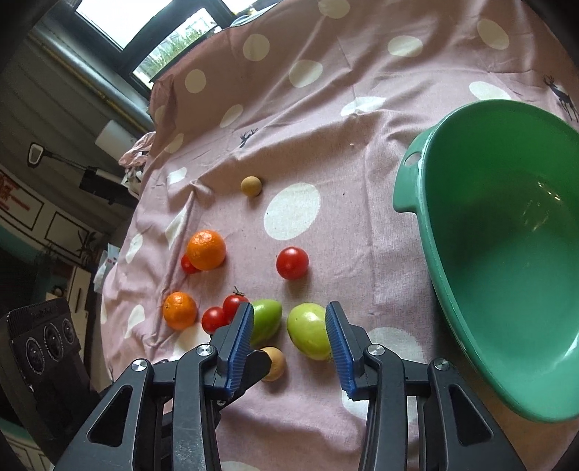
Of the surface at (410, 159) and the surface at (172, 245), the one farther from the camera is the surface at (172, 245).
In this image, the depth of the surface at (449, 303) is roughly 6.7 centimetres.
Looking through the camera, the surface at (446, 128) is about 10.7 centimetres away.
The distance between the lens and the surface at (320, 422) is 10.5 centimetres.
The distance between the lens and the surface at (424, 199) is 9.2 centimetres.
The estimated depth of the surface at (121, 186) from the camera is 109.3 centimetres.
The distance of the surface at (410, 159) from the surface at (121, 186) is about 149.5 centimetres.
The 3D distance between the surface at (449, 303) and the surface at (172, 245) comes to 30.2 centimetres.
